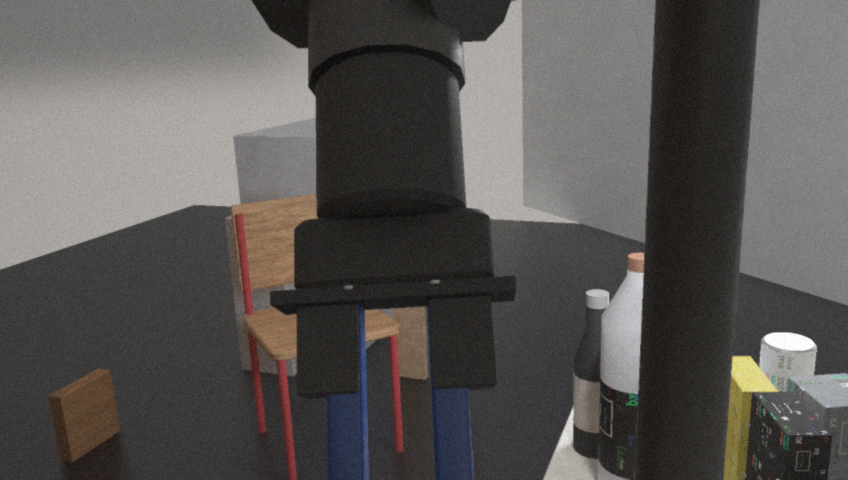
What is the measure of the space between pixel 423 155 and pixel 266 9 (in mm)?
120

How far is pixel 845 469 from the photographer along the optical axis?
30.00 inches

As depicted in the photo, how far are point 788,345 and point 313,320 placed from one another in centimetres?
100.1

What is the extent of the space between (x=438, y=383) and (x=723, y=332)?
34.0 cm

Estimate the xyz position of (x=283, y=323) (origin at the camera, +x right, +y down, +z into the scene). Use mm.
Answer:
(-474, 282, 2507)

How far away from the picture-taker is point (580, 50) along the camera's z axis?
17.150 ft

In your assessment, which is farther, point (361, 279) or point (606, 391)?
point (606, 391)

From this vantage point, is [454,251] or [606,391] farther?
[606,391]

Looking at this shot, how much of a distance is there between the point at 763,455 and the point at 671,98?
0.430 m

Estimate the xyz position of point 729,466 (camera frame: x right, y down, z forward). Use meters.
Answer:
(0.362, 0.269, 0.881)

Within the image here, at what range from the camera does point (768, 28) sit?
386.2 centimetres

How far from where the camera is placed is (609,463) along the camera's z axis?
36.16 inches

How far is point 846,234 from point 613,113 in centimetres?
178.9

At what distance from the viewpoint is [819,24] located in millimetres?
3608

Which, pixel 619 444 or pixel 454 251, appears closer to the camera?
pixel 454 251

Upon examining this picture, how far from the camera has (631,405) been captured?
0.879m

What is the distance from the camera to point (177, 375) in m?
3.233

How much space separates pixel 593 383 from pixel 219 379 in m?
2.475

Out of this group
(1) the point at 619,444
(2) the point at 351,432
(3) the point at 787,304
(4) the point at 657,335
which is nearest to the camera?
(2) the point at 351,432

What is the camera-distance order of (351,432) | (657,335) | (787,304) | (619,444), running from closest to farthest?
1. (351,432)
2. (657,335)
3. (619,444)
4. (787,304)

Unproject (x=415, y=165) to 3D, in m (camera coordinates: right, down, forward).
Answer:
(-0.003, -0.028, 0.283)

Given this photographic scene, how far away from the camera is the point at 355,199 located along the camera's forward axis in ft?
0.926

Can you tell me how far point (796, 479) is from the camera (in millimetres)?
702
